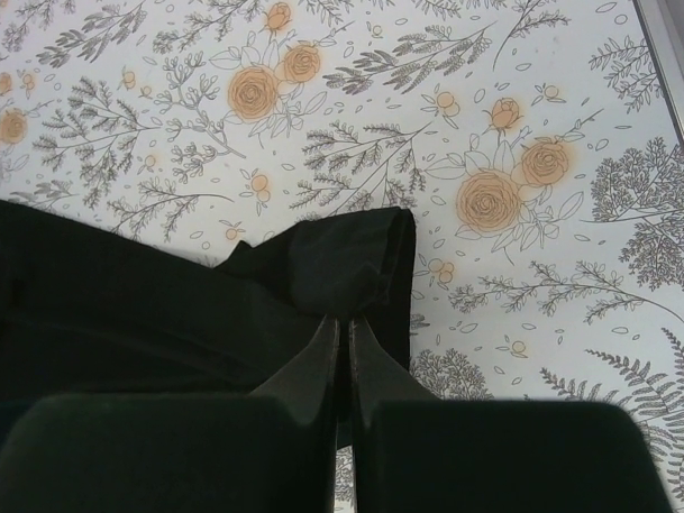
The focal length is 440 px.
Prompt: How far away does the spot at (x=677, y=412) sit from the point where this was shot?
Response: 248 mm

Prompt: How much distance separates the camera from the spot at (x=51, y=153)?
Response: 365 mm

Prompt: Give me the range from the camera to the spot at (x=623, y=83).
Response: 257 mm

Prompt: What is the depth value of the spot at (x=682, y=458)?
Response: 248 mm

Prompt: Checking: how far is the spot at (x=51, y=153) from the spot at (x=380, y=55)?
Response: 278 mm

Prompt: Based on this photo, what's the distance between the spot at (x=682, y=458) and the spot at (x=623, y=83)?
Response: 222 mm

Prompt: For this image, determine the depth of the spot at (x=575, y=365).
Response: 263 mm

